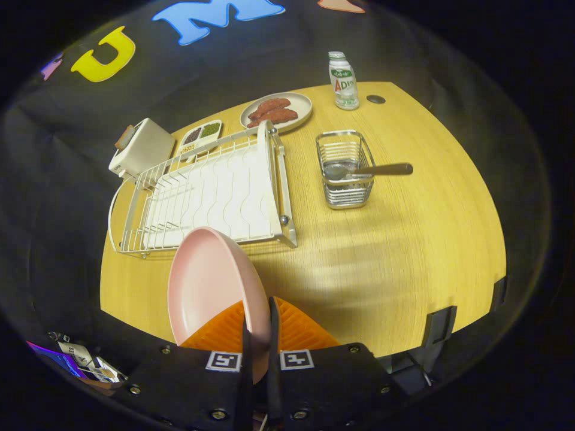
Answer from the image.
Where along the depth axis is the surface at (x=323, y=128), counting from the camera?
0.413 m.
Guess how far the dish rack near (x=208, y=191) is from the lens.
0.404 m.
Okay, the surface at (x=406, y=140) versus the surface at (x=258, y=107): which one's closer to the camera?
The surface at (x=406, y=140).
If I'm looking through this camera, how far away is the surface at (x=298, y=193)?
0.361 m.
